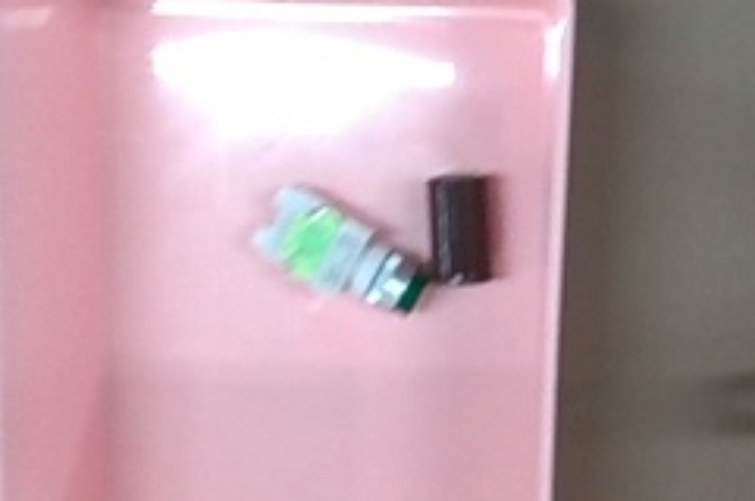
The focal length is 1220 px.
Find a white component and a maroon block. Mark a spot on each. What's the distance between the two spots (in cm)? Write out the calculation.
White component: pixel (336, 252), depth ≈ 58.0 cm
Maroon block: pixel (462, 223), depth ≈ 57.7 cm
Offset in the image plane ≈ 6.2 cm
Depth offset = 58.0 − 57.7 = 0.3 cm
Straight-line distance = √(offset in the image plane² + depth offset²) = √(6.2² + 0.3²) = 6.2 cm
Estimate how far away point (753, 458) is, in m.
0.611
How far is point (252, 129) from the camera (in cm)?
59.6
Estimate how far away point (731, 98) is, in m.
0.590
